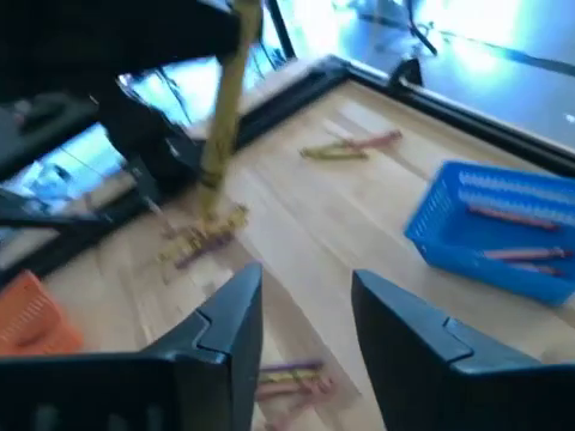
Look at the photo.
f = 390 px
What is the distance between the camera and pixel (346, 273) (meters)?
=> 0.446
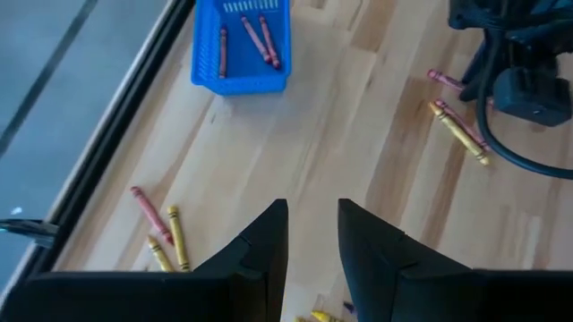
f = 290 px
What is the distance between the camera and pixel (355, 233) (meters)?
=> 0.084
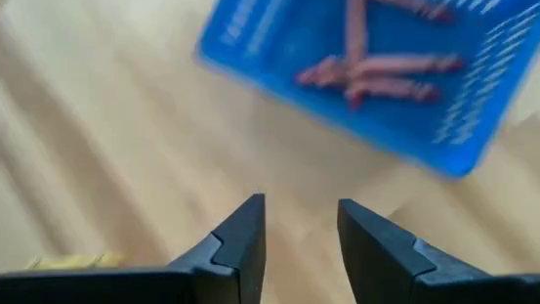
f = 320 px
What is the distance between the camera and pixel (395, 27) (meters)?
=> 0.201
